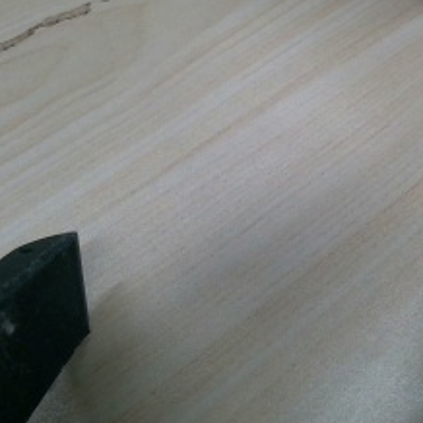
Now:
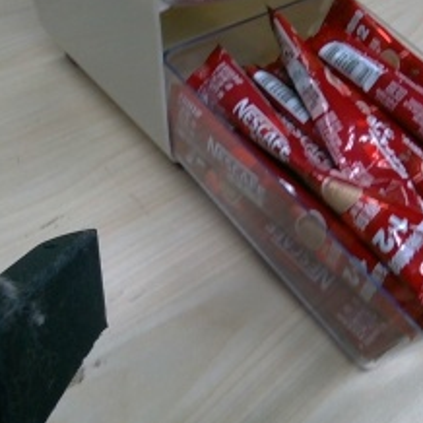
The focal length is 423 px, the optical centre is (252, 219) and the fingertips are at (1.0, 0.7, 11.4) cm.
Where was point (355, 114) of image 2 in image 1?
out of view
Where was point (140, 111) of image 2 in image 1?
out of view
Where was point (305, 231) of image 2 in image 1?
out of view
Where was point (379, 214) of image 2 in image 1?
out of view
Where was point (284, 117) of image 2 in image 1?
out of view
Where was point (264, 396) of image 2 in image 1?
[318, 26]
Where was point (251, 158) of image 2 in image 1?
out of view
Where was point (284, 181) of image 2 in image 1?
out of view
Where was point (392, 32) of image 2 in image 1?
out of view
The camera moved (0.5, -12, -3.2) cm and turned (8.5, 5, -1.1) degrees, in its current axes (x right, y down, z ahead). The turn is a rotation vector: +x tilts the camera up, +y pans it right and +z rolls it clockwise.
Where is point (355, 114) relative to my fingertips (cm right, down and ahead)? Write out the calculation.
In image 1: out of view, so can't triangulate
Depth by eye ~ 18.1 cm
Right of the camera = (x - centre x) * depth / focal length = (355 - 252) * 18.1 / 423 = 4.4 cm
Down from the camera = (y - centre y) * depth / focal length = (114 - 219) * 18.1 / 423 = -4.5 cm
From the fingertips = (right, down, depth) - fingertips = (4.4, -4.5, 18.1) - (1.0, 0.7, 11.4) = (3.4, -5.2, 6.7) cm
Would closing now pinch that exact spot? no
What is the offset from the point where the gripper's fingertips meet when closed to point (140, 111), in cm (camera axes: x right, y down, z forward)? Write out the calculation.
In image 1: out of view, so can't triangulate
Depth by eye ~ 22.8 cm
Right of the camera = (x - centre x) * depth / focal length = (140 - 252) * 22.8 / 423 = -6.0 cm
Down from the camera = (y - centre y) * depth / focal length = (111 - 219) * 22.8 / 423 = -5.8 cm
From the fingertips = (right, down, depth) - fingertips = (-6.0, -5.8, 22.8) - (1.0, 0.7, 11.4) = (-7.0, -6.5, 11.4) cm
Would closing now pinch that exact spot? no
